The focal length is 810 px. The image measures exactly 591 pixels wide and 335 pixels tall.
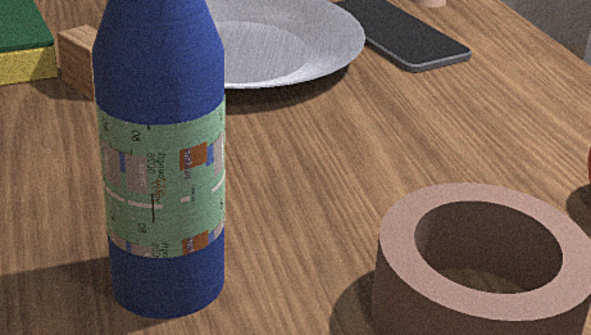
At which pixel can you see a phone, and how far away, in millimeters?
[404,36], 730 millimeters

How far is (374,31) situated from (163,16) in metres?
0.414

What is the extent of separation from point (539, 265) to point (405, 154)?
0.159 meters

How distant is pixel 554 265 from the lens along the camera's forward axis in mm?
420

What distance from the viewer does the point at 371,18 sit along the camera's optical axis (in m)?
0.763

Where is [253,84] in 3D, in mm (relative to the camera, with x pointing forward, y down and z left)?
(641, -66, 33)

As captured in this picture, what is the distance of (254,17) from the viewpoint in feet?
2.479

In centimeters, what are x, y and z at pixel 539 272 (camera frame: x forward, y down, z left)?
(43.9, 5.8, -13.3)

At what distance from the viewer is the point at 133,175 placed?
1.253ft

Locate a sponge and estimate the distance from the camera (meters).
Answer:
(4, 42), 0.620 meters

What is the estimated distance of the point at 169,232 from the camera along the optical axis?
1.309 ft

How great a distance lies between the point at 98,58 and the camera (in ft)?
1.190

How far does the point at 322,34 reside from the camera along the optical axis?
28.37 inches

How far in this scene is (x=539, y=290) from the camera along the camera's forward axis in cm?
38.3
